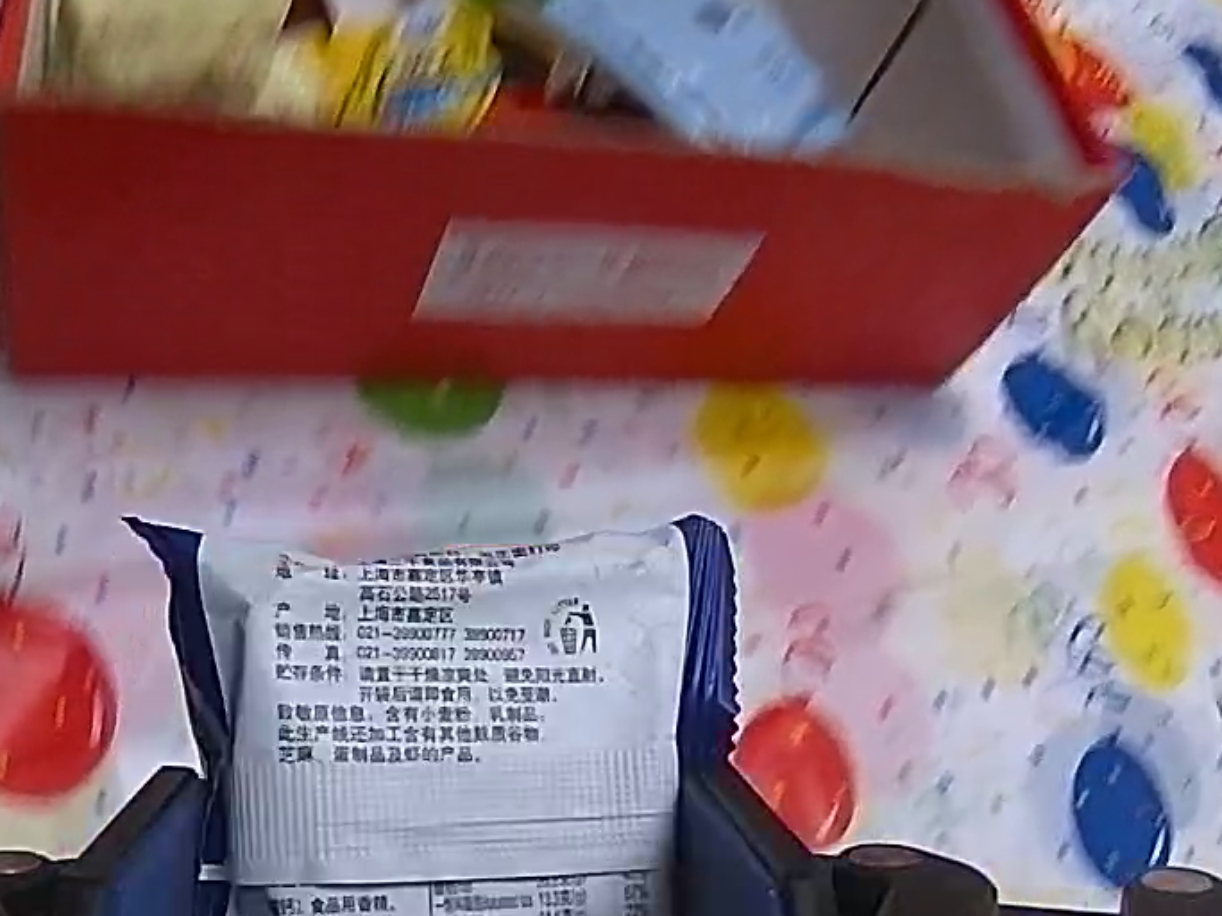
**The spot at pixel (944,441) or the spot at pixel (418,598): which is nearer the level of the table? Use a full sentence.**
Of the spot at pixel (944,441) and the spot at pixel (418,598), the spot at pixel (944,441) is lower.

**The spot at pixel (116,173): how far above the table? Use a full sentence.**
Relative to the table, the height of the spot at pixel (116,173) is 3.5 inches.

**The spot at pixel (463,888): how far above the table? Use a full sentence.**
Relative to the table, the height of the spot at pixel (463,888) is 6.3 inches.

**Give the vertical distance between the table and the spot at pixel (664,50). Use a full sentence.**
Measured up from the table, the spot at pixel (664,50) is at 2.2 inches.

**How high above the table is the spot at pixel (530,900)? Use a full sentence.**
Measured up from the table, the spot at pixel (530,900) is at 6.3 inches.

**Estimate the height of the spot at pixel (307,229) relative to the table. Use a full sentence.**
Measured up from the table, the spot at pixel (307,229) is at 2.7 inches.

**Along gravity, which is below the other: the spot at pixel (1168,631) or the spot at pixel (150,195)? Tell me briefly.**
The one that's lower is the spot at pixel (1168,631).

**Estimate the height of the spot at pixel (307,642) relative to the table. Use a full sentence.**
Relative to the table, the height of the spot at pixel (307,642) is 6.4 inches.

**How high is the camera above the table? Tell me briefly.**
The camera is 11.9 inches above the table.

